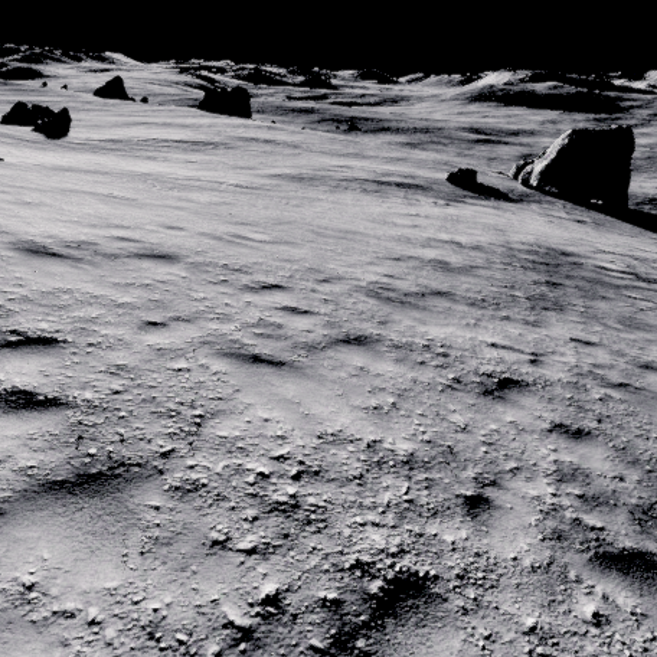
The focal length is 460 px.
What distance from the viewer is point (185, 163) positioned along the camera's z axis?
29.1 m

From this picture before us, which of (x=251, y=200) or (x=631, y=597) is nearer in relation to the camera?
(x=631, y=597)

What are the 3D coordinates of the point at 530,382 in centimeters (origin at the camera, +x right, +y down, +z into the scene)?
(295, 78, 682)

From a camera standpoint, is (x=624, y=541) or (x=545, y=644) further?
(x=624, y=541)

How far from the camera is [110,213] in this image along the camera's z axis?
10.7 meters

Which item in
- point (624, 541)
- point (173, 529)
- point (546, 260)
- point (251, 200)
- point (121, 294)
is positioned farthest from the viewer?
point (251, 200)

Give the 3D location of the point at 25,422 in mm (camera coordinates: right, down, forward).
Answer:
(-2388, 736, 3603)

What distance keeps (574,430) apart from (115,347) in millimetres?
5571

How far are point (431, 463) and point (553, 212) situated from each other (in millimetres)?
30740

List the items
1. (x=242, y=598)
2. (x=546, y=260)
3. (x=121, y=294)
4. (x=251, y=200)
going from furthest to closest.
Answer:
(x=251, y=200) > (x=546, y=260) > (x=121, y=294) > (x=242, y=598)

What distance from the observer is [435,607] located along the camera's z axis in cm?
311

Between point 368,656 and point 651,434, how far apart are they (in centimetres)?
545

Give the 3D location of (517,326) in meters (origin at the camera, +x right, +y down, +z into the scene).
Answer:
(3.80, -0.06, 9.33)

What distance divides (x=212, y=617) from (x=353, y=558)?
1049mm

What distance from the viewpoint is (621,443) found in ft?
19.3

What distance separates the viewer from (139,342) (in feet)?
17.1

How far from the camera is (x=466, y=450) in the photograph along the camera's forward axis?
16.2 ft

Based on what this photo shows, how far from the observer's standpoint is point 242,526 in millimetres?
3256

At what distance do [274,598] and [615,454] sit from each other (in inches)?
184

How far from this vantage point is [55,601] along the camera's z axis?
2479mm

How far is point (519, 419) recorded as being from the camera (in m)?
5.79

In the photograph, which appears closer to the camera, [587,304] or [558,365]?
[558,365]

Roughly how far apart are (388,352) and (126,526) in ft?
14.4
